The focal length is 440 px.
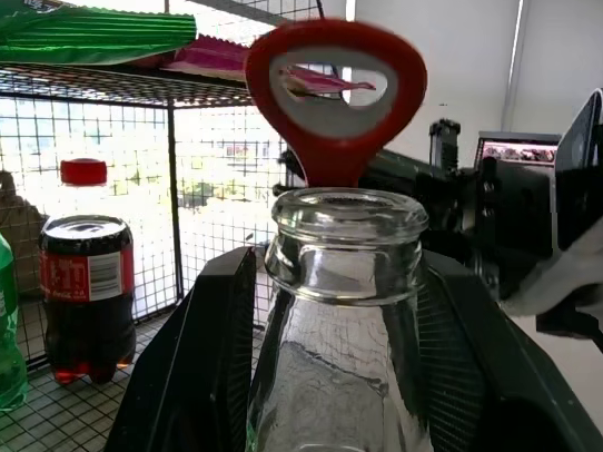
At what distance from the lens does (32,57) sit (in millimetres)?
125

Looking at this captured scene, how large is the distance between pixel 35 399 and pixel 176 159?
272mm

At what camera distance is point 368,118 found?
9.5 cm

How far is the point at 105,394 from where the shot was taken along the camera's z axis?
0.30m

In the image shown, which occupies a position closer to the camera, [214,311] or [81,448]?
[214,311]

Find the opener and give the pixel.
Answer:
[334, 91]

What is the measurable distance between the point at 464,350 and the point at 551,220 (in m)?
0.10

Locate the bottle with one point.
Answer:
(346, 330)

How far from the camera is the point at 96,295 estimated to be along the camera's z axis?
287mm

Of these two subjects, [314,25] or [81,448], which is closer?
[314,25]

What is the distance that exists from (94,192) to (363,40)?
0.851 ft

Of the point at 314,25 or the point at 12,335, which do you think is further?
the point at 12,335

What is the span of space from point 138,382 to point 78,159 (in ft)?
0.88

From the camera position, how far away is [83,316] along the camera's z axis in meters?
0.29

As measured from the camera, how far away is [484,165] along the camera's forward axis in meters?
0.16

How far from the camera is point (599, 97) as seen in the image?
4.85 inches

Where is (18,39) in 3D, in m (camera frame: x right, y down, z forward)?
(-0.078, -0.052, 0.118)

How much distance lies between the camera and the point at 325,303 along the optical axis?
0.08m

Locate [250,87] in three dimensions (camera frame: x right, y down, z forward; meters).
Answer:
(-0.010, -0.029, 0.091)
